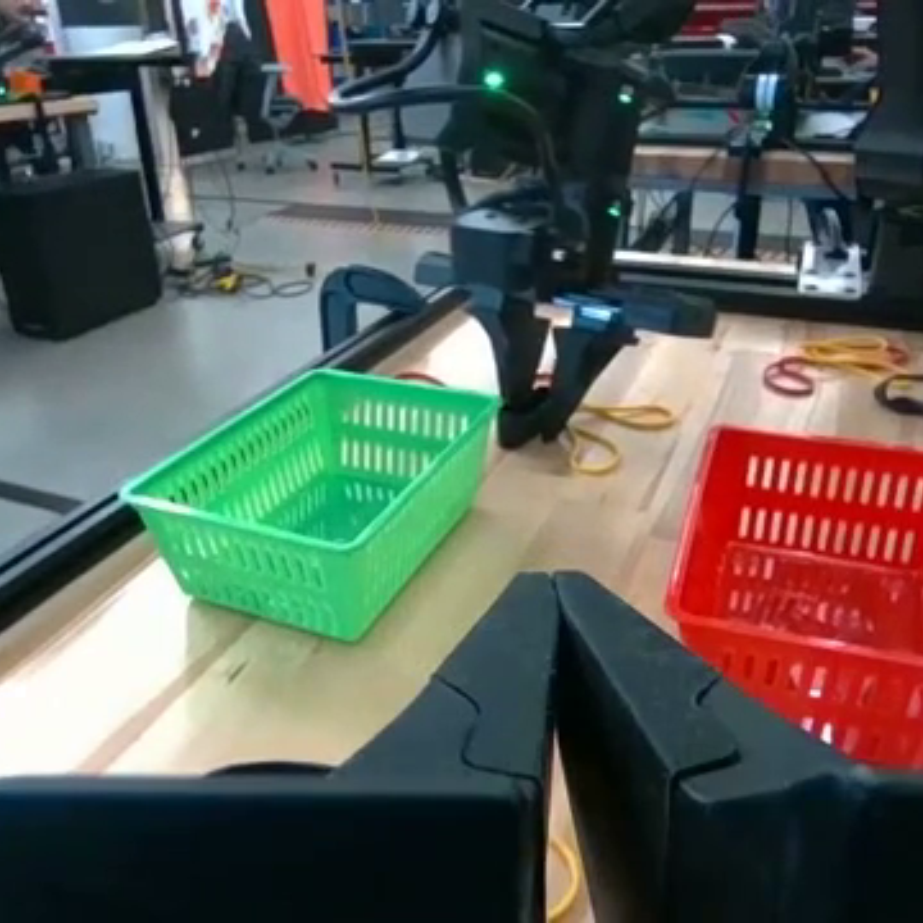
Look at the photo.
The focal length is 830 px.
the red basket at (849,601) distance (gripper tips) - 11.5 inches
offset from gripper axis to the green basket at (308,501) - left 4.0 inches / down 4.3 inches
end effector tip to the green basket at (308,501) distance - 13.5 inches
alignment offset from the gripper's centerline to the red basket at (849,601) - right 5.8 inches / down 4.7 inches
